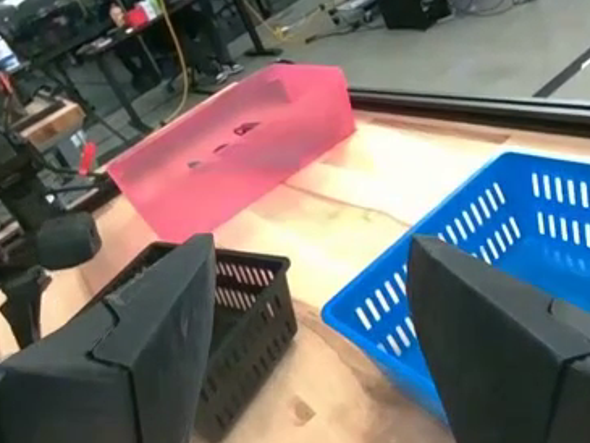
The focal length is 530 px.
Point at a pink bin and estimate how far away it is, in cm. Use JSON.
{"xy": [233, 151], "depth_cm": 50.1}
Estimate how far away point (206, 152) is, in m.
0.68
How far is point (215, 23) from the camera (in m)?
4.64
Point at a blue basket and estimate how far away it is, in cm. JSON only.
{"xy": [548, 264], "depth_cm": 29.4}
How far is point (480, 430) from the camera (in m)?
0.08
